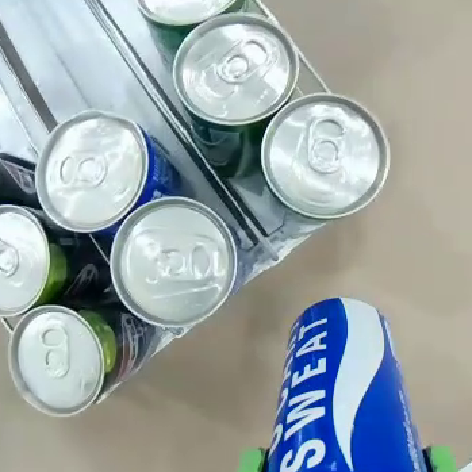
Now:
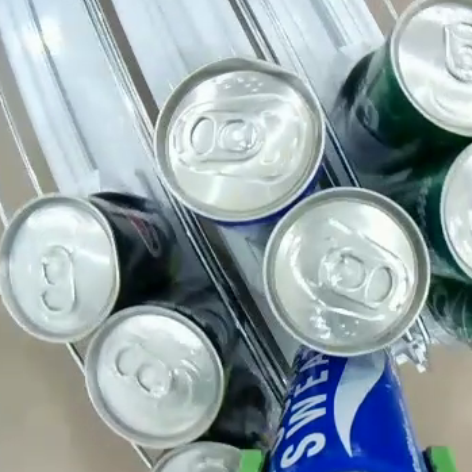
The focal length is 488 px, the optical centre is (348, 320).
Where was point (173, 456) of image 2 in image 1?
[26, 324]
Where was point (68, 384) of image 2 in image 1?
out of view
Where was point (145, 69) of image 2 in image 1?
[32, 71]
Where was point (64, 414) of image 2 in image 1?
out of view
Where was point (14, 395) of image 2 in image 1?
out of view
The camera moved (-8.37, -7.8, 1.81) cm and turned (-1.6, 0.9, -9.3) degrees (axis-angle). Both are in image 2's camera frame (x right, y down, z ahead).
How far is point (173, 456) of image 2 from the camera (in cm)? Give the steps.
In image 1: (26, 324)
Lens distortion: too large to triangulate
Estimated depth ~ 16.9 cm
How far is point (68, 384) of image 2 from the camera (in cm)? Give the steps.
In image 1: out of view, so can't triangulate
Estimated depth ~ 27.9 cm
